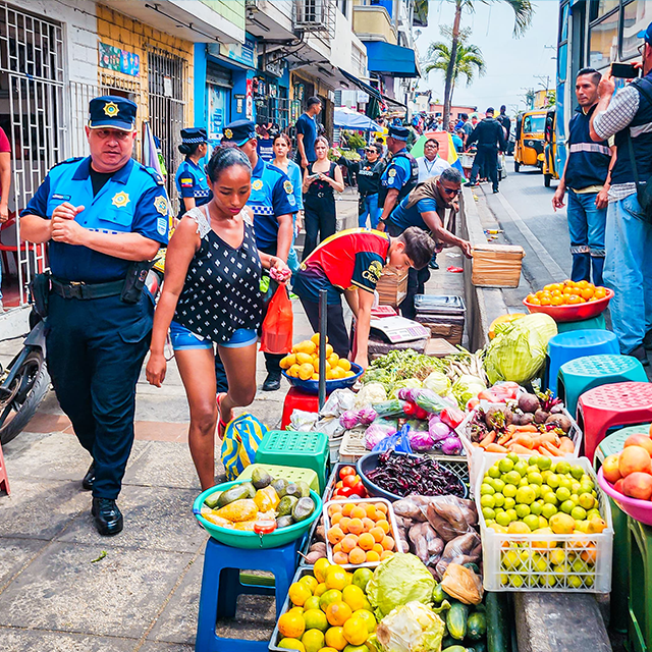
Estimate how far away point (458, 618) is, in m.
3.127
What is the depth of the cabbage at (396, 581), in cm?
318.2
